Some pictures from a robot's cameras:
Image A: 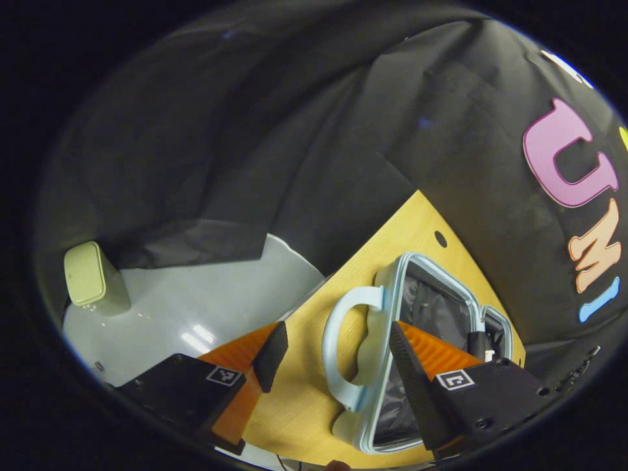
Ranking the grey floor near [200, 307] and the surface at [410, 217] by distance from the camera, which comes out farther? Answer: The grey floor near [200, 307]
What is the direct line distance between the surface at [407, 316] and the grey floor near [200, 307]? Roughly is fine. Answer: 791 millimeters
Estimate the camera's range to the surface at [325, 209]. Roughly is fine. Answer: 793 millimeters
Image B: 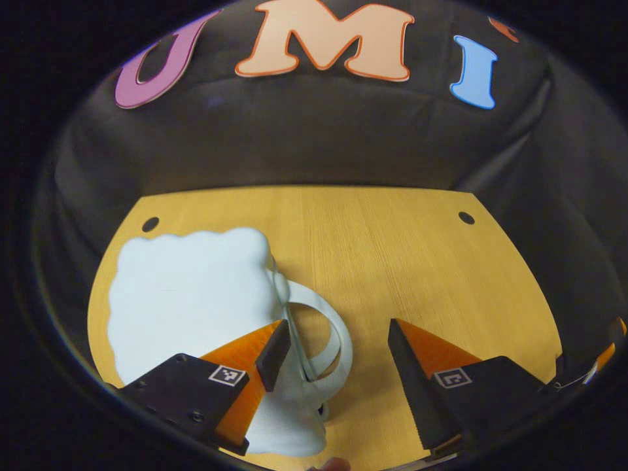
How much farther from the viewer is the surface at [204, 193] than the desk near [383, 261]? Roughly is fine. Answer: 136 millimeters
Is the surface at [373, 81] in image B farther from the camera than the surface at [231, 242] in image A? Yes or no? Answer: No
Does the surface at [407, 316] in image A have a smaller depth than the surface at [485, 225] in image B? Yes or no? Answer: Yes
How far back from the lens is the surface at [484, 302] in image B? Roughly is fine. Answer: 302 millimeters
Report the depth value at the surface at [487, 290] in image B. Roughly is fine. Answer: 324 millimeters
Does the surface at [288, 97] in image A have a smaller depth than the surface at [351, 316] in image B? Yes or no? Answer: No
